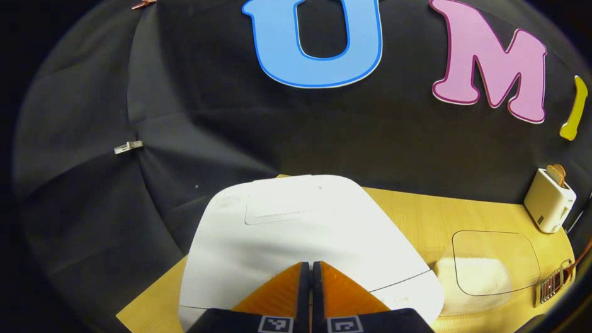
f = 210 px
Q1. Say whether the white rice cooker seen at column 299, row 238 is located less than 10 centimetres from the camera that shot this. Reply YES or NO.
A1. NO

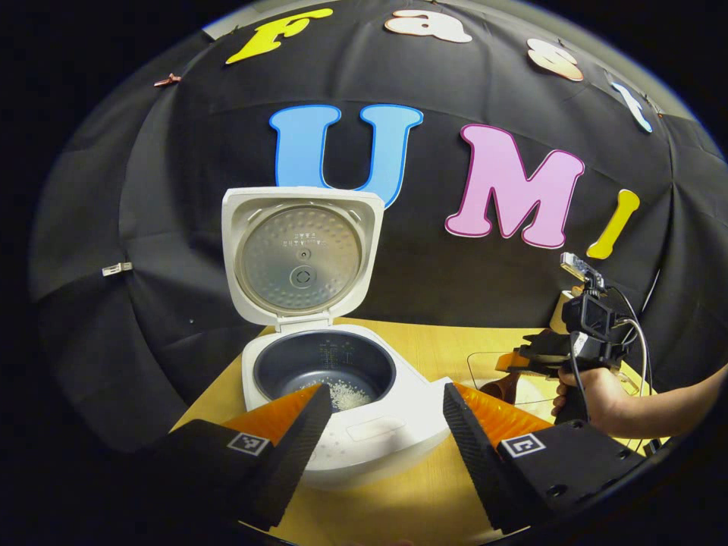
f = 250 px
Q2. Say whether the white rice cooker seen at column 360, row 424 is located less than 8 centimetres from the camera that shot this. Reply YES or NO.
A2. NO

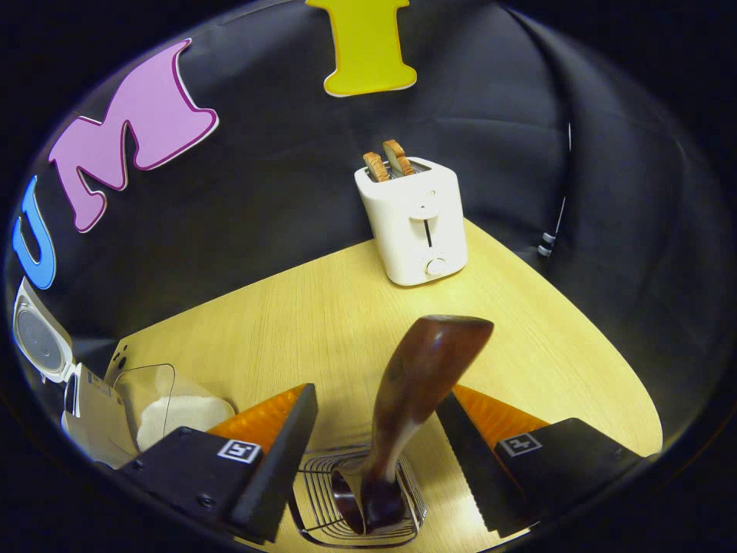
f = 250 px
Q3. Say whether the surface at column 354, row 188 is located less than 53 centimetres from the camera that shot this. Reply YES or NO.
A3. YES

